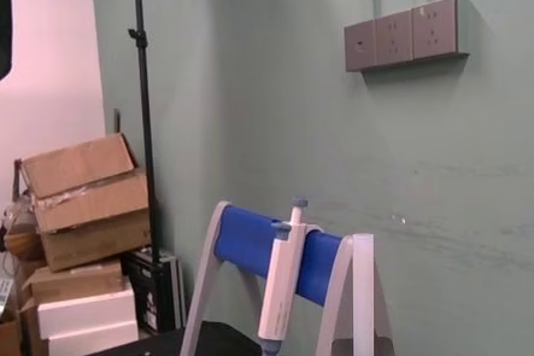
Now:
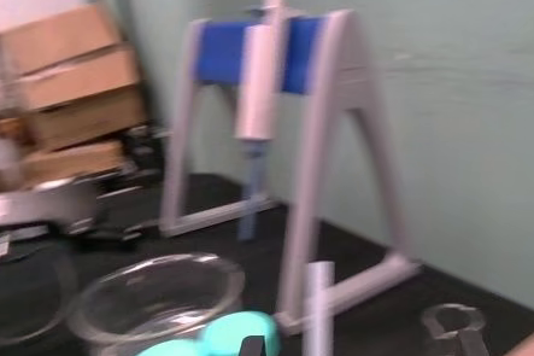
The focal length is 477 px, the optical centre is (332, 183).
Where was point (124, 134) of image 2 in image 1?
[131, 253]
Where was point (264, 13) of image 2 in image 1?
[285, 230]
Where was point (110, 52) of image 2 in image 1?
[126, 177]
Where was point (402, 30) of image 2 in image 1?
[403, 197]
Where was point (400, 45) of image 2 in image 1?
[402, 210]
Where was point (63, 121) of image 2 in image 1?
[72, 242]
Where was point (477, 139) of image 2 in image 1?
[475, 306]
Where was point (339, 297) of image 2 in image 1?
out of view
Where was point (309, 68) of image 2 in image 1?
[322, 278]
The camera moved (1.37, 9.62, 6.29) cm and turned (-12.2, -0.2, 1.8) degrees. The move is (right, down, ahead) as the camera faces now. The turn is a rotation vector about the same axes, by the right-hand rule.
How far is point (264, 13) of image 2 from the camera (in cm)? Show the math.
In image 1: (285, 230)
Lens distortion: small
With the camera's turn undone = (285, 230) rotated by (12.2, 0.2, -1.8) degrees = (287, 129)
Parallax in y = 129 − 13 = 116 px
Pixels from centre = 129 − 183 = -54 px
Depth = (focal length × move down − pixels from centre × move ahead) ÷ parallax = (477 × 9.62 − (-54) × 6.29) ÷ 116 = (4588.74 − (-339.66)) ÷ 116 = 4928.4 ÷ 116 = 42.5 cm
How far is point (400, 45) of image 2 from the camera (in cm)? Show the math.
In image 1: (402, 210)
Lens distortion: small
With the camera's turn undone = (402, 210) rotated by (12.2, 0.2, -1.8) degrees = (404, 106)
Parallax in y = 106 − 45 = 61 px
Pixels from centre = 106 − 183 = -77 px
Depth = (focal length × move down − pixels from centre × move ahead) ÷ parallax = (477 × 9.62 − (-77) × 6.29) ÷ 61 = (4588.74 − (-484.33)) ÷ 61 = 5073.07 ÷ 61 = 83.2 cm
